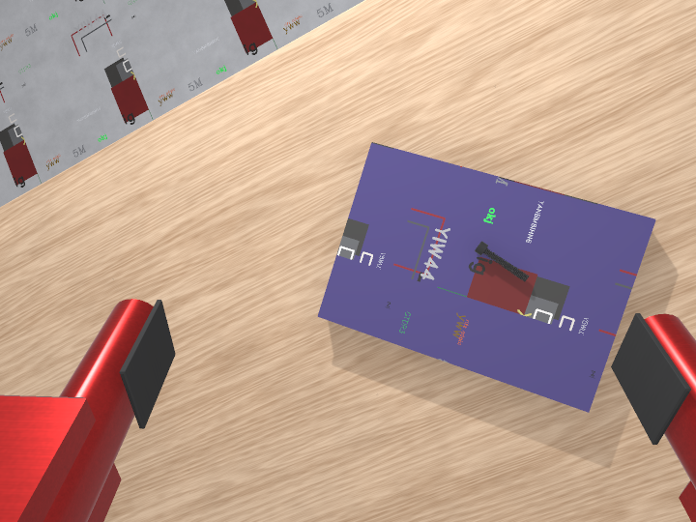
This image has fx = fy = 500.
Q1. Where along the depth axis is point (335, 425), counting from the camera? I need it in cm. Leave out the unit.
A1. 41.8

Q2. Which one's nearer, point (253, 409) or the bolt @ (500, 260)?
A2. bolt @ (500, 260)

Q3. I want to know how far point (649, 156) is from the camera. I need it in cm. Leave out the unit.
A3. 37.0

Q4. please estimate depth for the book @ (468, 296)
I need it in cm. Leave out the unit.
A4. 37.7

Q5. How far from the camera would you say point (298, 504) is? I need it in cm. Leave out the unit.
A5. 42.5

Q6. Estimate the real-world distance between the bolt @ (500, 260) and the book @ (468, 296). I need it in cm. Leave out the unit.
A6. 3.5

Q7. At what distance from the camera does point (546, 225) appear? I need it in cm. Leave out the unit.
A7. 36.5

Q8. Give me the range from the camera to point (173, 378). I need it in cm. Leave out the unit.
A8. 44.9

